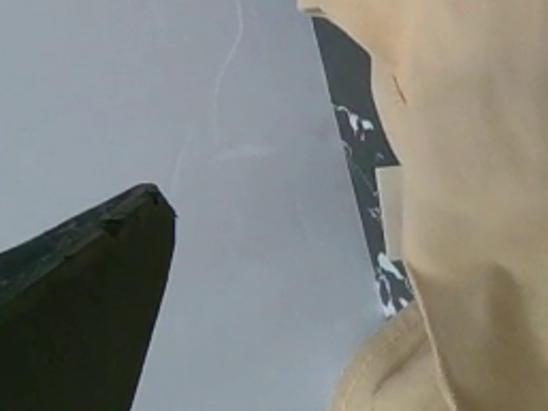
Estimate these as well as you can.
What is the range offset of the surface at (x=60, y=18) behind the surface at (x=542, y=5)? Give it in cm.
17.2 centimeters
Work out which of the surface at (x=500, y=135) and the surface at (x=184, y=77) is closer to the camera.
the surface at (x=500, y=135)
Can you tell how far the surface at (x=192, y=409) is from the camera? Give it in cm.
36.5 centimeters
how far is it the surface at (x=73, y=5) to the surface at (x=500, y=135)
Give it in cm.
19.9 centimeters
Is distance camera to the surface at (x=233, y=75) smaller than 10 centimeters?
no
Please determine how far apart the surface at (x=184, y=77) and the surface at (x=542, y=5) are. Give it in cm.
20.7 centimeters
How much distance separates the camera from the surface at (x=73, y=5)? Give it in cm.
30.6 centimeters
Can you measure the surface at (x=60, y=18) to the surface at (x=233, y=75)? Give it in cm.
6.6 centimeters
